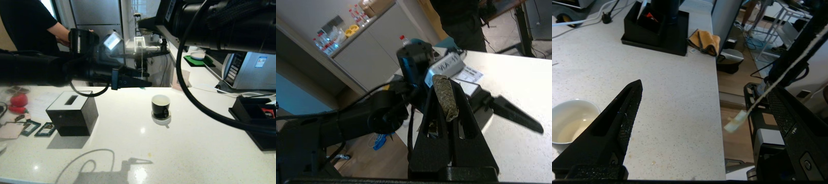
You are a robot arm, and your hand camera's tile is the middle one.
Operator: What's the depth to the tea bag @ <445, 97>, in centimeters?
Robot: about 10.5 centimeters
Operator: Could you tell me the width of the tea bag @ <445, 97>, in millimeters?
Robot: about 10 millimeters
